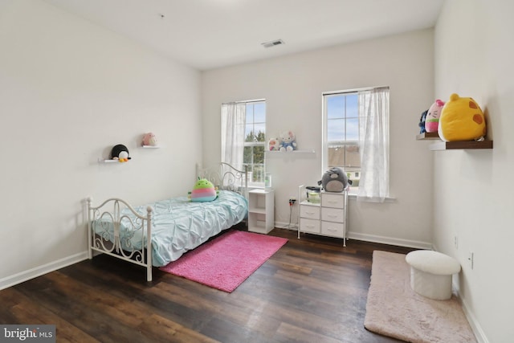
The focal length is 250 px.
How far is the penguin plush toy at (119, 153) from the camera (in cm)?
315.0
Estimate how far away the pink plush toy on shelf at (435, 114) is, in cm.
213.3
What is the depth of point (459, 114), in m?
1.570
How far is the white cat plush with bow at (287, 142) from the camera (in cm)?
385.2
